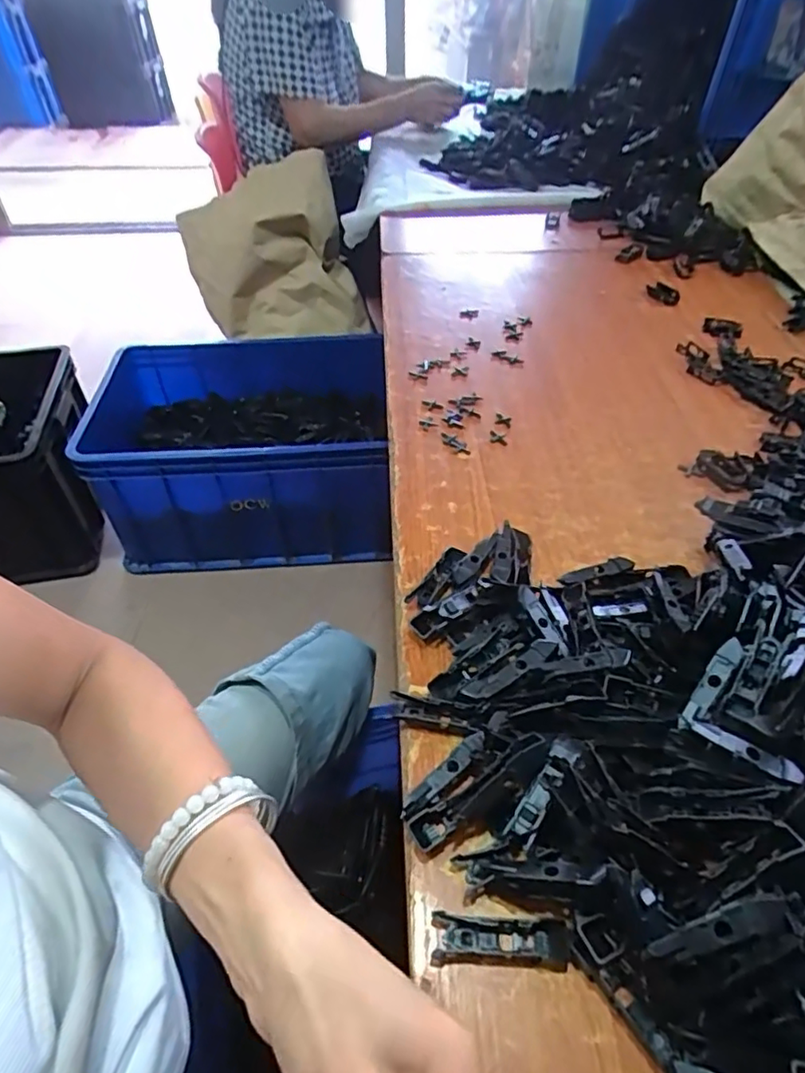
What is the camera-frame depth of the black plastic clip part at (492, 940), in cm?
31.0
